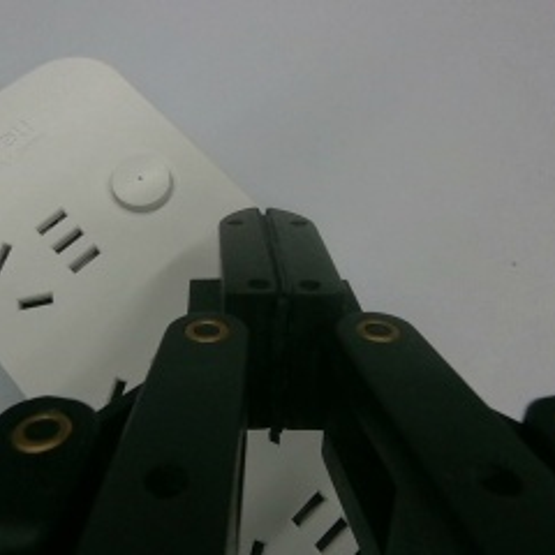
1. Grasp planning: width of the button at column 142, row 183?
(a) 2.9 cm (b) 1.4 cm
b
